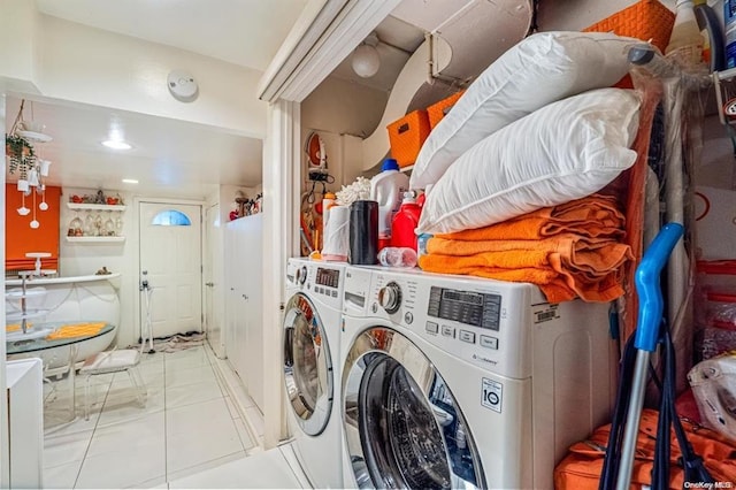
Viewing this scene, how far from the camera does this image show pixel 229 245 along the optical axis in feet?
10.9

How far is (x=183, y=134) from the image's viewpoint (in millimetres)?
2027

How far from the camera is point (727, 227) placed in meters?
0.78

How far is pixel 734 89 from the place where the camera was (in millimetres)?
602

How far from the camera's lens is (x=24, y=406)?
1392mm

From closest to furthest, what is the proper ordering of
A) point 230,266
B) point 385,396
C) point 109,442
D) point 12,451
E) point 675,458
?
point 675,458, point 385,396, point 12,451, point 109,442, point 230,266

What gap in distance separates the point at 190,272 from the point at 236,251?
7.74 ft

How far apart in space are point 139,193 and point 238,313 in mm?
2797

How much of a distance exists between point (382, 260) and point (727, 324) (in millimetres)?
863

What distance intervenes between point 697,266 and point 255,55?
195 centimetres

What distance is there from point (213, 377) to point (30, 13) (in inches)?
124

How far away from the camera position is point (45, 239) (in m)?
3.77

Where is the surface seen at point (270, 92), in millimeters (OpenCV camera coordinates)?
(-506, -794, 1630)

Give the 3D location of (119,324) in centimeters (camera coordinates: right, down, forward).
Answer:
(-331, 106, 416)

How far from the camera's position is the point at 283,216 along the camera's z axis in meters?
1.76

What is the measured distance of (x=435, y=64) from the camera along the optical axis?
138cm

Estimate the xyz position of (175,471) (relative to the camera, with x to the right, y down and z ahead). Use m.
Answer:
(-1.20, 1.41, 1.95)

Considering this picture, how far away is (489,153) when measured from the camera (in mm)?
652

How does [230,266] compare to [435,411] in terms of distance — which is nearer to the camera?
[435,411]

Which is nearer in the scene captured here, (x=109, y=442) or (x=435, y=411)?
(x=435, y=411)

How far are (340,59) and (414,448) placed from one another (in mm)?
1481

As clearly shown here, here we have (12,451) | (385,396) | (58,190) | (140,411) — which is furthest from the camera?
(58,190)
